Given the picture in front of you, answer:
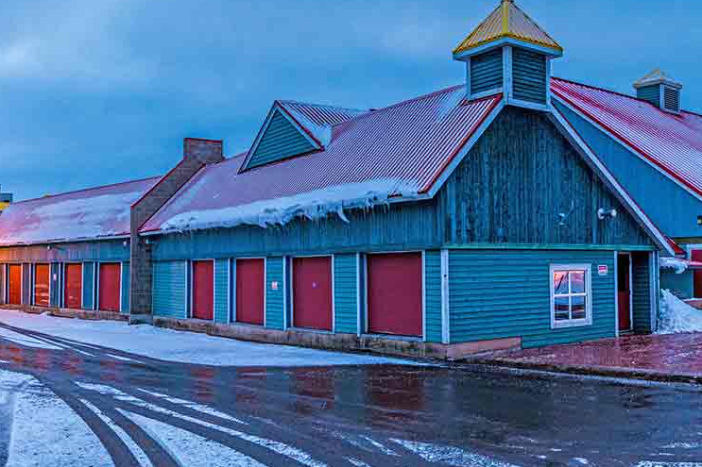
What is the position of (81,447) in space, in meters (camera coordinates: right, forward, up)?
(-3.21, 10.49, -2.56)

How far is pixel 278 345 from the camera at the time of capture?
24.5 metres

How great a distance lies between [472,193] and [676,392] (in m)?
7.93

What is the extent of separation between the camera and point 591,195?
2348cm

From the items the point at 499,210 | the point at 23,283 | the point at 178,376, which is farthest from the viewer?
the point at 23,283

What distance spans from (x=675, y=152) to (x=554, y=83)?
5966 millimetres

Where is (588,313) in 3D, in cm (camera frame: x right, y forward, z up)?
(661, 2310, -223)

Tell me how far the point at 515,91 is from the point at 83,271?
24.8 m

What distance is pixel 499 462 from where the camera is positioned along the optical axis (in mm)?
9244

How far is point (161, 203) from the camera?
3561 cm

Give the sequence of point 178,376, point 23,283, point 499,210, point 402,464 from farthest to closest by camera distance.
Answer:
point 23,283
point 499,210
point 178,376
point 402,464

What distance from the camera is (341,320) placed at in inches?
909

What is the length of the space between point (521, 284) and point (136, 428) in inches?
486

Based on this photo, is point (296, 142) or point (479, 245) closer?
point (479, 245)

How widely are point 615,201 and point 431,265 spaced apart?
734cm

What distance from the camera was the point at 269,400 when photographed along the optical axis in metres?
14.0

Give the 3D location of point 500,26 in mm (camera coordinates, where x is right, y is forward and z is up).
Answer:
(3921, 21646, 5425)

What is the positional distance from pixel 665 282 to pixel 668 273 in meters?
0.37

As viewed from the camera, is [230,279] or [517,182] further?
[230,279]

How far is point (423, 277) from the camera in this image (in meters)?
20.4

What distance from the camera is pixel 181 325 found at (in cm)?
3151

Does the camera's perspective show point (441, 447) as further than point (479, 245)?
No

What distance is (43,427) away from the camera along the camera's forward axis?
1182 centimetres
